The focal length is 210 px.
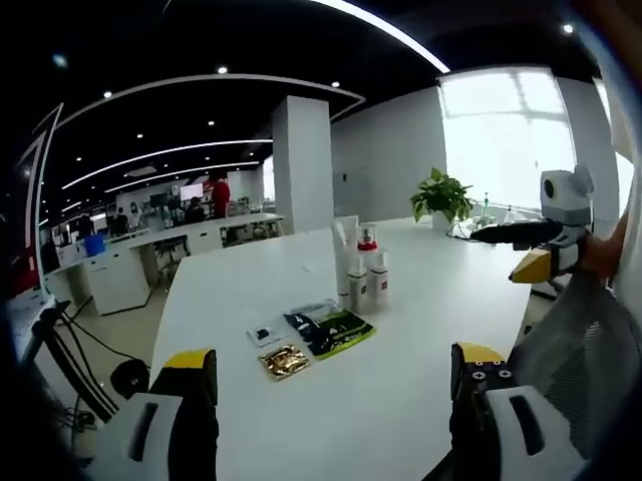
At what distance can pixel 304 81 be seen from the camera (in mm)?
2193

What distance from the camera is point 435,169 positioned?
1087 millimetres

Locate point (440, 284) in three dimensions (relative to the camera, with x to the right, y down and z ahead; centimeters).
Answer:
(28.4, 7.8, 49.4)

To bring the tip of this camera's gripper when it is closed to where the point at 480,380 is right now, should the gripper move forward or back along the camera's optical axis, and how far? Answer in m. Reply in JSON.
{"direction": "back", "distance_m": 0.066}

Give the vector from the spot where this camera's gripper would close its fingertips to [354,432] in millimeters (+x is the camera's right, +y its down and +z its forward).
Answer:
(28, 141, 43)

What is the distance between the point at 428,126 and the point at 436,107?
31.6cm

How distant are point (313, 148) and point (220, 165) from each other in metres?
4.058

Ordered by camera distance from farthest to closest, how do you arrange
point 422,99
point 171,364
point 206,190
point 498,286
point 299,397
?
point 206,190 → point 422,99 → point 498,286 → point 299,397 → point 171,364

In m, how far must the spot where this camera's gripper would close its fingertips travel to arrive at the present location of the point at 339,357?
0.199

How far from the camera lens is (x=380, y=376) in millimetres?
247

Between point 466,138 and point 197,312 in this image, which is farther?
point 466,138

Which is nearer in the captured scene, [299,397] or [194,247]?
[299,397]

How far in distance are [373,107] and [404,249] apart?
10.291 ft

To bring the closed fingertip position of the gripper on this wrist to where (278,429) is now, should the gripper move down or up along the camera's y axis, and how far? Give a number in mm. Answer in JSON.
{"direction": "down", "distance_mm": 145}

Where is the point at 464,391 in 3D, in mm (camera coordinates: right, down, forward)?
(51, 53, 56)

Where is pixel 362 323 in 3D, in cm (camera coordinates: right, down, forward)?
(5.7, 12.5, 36.6)

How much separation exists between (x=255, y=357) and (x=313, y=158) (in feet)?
9.683

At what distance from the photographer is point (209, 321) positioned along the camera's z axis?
0.383 metres

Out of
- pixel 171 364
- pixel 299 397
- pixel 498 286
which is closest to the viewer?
pixel 171 364

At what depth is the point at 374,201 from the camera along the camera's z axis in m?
3.253

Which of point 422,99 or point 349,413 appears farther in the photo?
point 422,99

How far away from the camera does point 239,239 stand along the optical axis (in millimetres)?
3998

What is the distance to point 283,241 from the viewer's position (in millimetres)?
1086

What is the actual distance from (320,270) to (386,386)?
456 mm

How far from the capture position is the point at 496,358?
2.78 inches

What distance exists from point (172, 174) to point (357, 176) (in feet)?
17.265

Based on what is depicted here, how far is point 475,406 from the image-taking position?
4.5 centimetres
